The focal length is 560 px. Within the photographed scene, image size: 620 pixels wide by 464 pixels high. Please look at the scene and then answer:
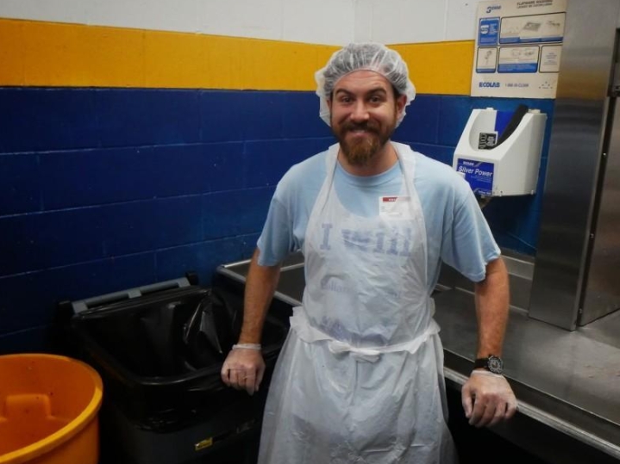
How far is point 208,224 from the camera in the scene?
6.72ft

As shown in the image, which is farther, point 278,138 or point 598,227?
point 278,138

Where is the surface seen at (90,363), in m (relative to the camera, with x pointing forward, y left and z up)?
(1.56, 0.61, -0.37)

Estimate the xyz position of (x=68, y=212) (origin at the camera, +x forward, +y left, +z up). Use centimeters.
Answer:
(172, 74, 6)

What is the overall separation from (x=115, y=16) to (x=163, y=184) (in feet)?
1.76

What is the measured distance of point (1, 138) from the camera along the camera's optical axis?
156cm

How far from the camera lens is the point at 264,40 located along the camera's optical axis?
2.07m

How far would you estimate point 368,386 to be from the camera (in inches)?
49.8

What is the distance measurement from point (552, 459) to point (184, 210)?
1.36 meters

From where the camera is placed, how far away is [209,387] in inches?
55.9

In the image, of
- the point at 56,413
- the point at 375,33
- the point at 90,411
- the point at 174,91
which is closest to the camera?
the point at 90,411

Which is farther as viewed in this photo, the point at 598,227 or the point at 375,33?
the point at 375,33

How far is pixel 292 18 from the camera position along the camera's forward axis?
214 cm

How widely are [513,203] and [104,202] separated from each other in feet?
4.42

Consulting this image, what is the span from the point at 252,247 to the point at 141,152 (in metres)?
0.58

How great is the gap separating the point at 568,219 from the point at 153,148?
1294 mm

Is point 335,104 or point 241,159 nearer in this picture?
point 335,104

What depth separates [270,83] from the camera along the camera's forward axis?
211 centimetres

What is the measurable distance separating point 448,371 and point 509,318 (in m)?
0.45

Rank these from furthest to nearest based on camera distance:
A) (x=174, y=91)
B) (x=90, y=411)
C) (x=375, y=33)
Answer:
(x=375, y=33) → (x=174, y=91) → (x=90, y=411)

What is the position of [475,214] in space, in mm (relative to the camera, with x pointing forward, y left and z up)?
(1286, -378, 39)

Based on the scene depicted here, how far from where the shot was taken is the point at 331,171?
1360mm

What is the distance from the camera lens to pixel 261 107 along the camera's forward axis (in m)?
2.10
